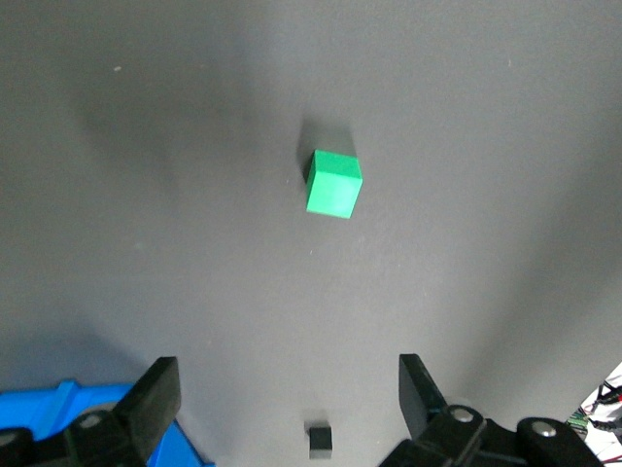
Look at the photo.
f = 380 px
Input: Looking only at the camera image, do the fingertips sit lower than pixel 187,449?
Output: no
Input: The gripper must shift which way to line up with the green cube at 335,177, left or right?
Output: right
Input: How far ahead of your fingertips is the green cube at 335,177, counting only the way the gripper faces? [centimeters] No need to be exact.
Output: 11 cm
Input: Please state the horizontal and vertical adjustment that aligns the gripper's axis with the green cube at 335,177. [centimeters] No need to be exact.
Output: right: 3 cm, up: 10 cm
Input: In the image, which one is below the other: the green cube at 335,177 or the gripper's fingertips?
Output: the gripper's fingertips
